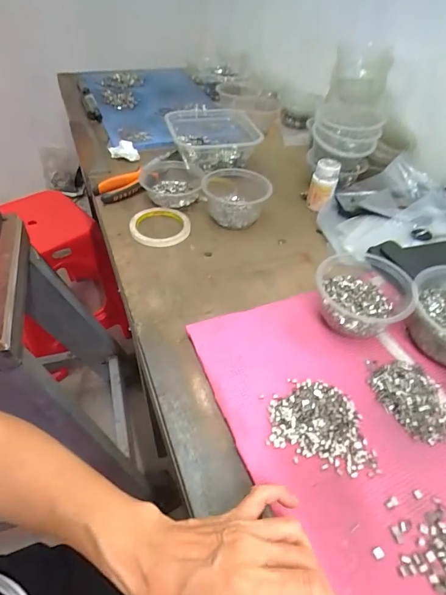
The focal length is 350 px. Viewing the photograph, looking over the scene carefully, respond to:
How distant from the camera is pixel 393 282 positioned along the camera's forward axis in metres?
0.490

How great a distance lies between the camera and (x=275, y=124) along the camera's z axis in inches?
36.22

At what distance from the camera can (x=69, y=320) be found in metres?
0.893

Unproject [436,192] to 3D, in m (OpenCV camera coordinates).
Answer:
(0.386, -0.190, 0.641)

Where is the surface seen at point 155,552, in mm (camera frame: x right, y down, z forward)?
(-46, 174, 241)

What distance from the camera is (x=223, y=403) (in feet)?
1.247

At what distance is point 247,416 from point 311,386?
3.14 inches

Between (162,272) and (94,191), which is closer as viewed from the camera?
(162,272)

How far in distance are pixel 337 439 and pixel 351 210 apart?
42.3cm

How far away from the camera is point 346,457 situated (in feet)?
1.119

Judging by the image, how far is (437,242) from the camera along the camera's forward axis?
1.895 ft

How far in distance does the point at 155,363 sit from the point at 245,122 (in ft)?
1.842

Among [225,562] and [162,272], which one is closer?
[225,562]

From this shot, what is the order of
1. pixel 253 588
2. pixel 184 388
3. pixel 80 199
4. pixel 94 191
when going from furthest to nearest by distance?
pixel 80 199 > pixel 94 191 > pixel 184 388 > pixel 253 588

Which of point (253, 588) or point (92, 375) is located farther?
point (92, 375)

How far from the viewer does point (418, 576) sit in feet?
0.923

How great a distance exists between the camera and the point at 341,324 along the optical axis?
0.424m

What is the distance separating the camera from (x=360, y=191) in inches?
26.43

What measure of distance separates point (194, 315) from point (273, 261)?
0.532 ft

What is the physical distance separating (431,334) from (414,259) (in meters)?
0.211

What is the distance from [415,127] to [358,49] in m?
0.189

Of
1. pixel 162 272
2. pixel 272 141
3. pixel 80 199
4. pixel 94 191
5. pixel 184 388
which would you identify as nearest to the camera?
pixel 184 388

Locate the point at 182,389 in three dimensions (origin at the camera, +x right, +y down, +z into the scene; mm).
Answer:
(-45, 102, 395)
